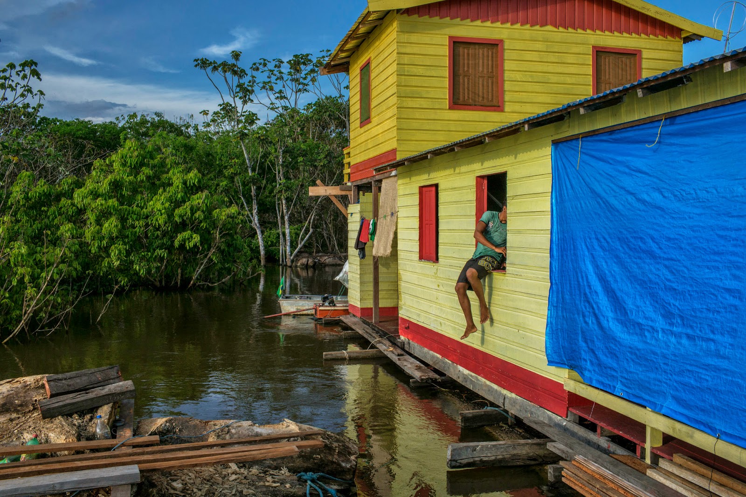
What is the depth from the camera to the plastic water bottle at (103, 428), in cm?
668.8
